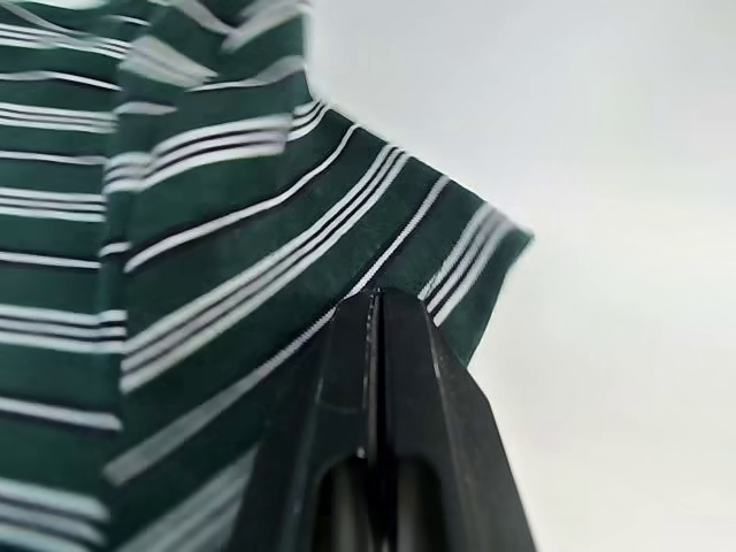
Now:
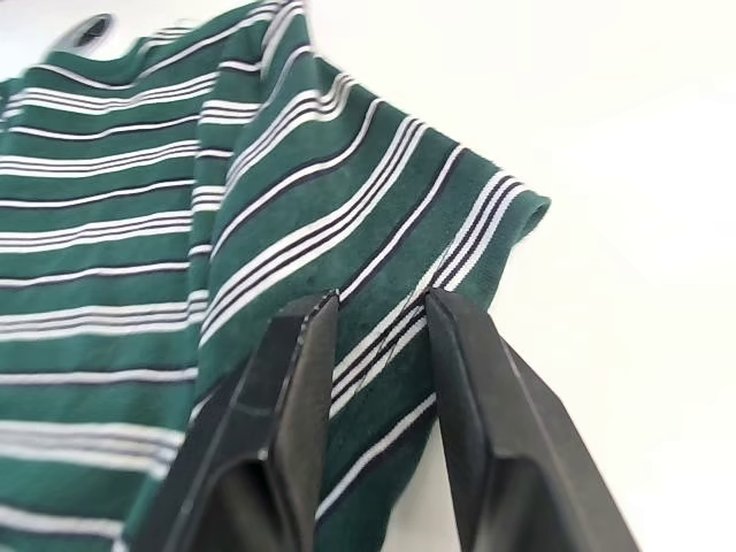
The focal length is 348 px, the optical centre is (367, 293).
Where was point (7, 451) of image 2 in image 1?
out of view
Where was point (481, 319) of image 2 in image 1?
on the gripper
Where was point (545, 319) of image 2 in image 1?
[700, 463]
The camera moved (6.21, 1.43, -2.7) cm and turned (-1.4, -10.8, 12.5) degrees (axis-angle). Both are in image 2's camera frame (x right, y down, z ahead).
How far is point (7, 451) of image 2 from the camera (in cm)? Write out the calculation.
In image 1: out of view, so can't triangulate
Depth ≈ 10.7 cm
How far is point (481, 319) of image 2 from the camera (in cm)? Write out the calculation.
In image 1: it moves with the camera, so can't triangulate
Depth ≈ 7.5 cm
